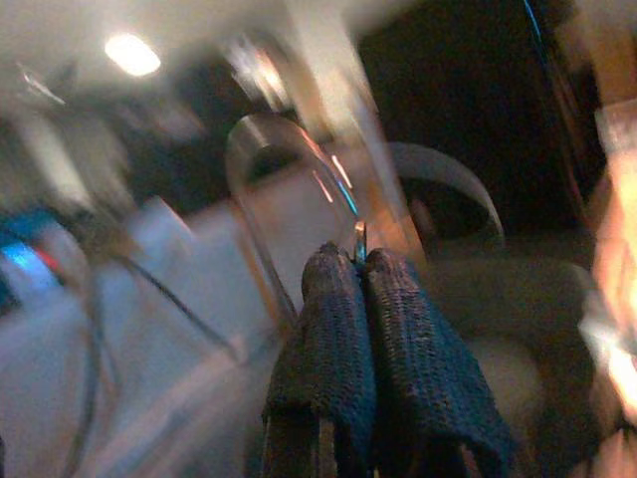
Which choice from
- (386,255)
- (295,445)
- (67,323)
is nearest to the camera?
(295,445)

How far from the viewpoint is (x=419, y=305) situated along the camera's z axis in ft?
0.233

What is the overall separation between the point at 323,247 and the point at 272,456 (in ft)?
0.161

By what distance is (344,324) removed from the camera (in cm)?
6.8

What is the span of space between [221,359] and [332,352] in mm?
575

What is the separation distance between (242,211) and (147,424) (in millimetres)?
317

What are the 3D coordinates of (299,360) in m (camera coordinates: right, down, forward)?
(-0.003, 0.019, 0.064)

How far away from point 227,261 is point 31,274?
23.9 centimetres

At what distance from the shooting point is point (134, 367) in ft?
1.646

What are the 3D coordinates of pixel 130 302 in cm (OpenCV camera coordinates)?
(-23.2, 7.6, 49.5)

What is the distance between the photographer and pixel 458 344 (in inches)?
2.58

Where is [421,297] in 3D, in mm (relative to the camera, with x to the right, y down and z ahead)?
(18, 10, 73)

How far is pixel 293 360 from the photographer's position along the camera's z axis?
0.065 m

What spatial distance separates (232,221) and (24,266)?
259 mm

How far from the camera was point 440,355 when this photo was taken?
0.063 m

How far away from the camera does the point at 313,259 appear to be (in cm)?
9.2

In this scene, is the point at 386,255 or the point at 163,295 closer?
the point at 386,255

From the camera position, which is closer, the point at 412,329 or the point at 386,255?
the point at 412,329

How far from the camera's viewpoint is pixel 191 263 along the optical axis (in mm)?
556

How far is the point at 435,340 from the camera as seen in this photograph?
2.55 inches

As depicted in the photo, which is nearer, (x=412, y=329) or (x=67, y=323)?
(x=412, y=329)

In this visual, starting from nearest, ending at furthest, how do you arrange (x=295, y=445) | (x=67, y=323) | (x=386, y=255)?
(x=295, y=445), (x=386, y=255), (x=67, y=323)

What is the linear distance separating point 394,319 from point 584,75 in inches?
40.14
